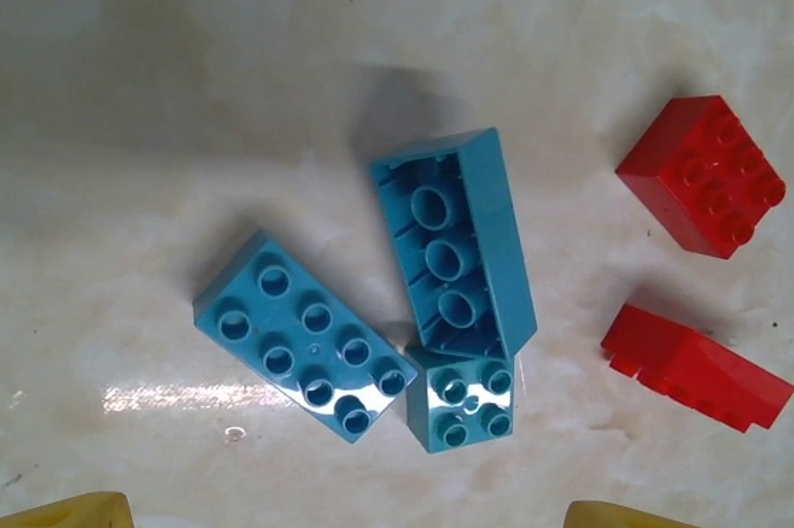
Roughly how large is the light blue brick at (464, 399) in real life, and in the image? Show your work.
Physical size ~ 3.6 cm
Opposite edges: (406, 399), (513, 399)
Size in pixels = 513 - 406 = 107 px
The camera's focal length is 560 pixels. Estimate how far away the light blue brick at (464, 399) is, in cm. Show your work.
Depth = focal length * physical size / size in pixels = 560 * 3.6 / 107 = 18.8 cm
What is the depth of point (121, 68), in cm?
14.4
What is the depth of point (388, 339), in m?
0.190
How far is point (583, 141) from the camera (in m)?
0.187
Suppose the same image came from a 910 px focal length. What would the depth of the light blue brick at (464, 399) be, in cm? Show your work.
Depth = focal length * physical size / size in pixels = 910 * 3.6 / 107 = 30.6 cm
